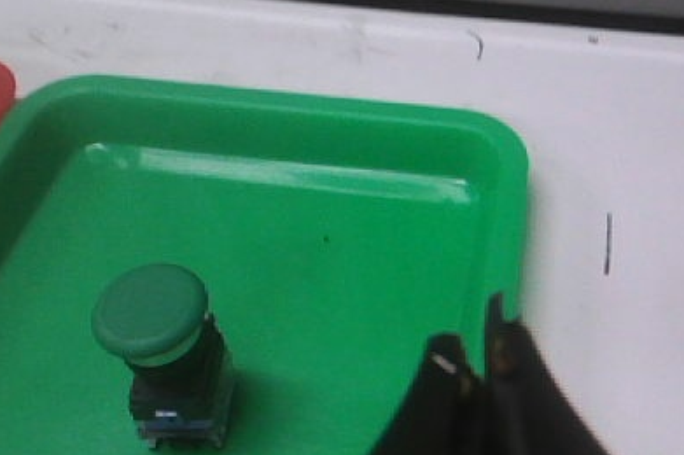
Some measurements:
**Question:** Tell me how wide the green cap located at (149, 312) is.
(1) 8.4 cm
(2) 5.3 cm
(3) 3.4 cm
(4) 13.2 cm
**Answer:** 3

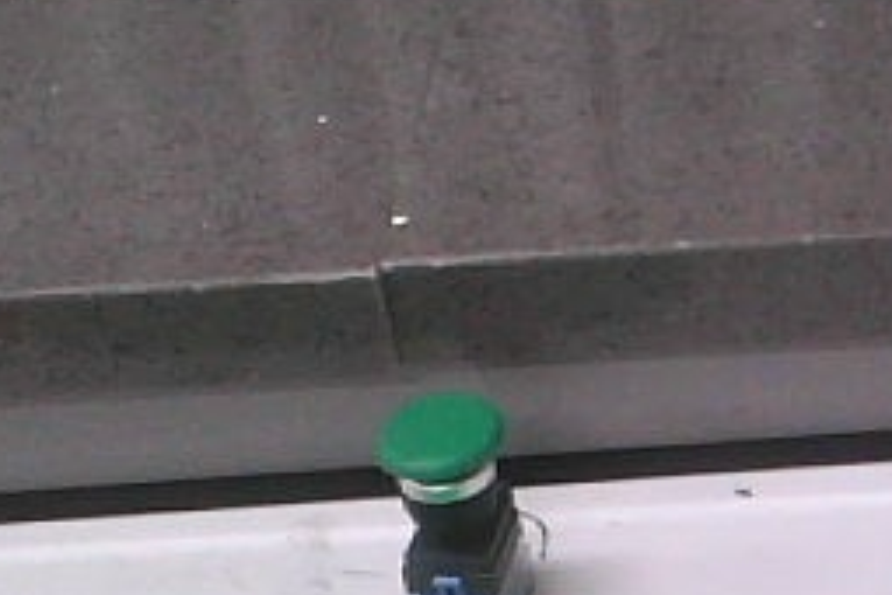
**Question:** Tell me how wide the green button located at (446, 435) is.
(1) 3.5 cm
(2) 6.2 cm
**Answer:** 1

